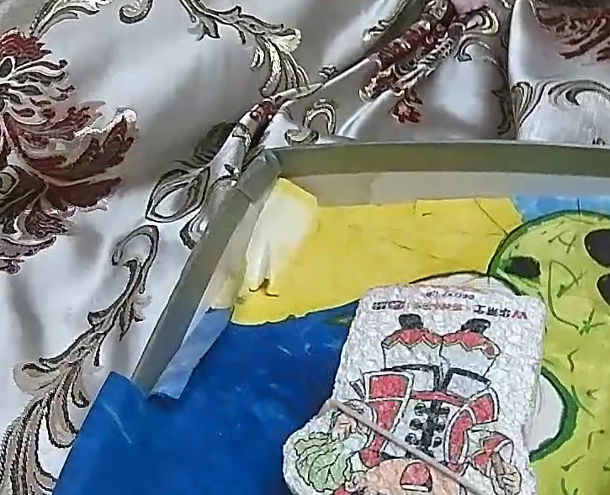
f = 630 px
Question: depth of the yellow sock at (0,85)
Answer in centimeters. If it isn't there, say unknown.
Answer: unknown

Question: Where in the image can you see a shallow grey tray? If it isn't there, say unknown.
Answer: (597,158)

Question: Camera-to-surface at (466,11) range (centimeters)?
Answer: 45.8 cm

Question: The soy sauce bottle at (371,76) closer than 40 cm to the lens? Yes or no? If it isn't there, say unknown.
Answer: unknown

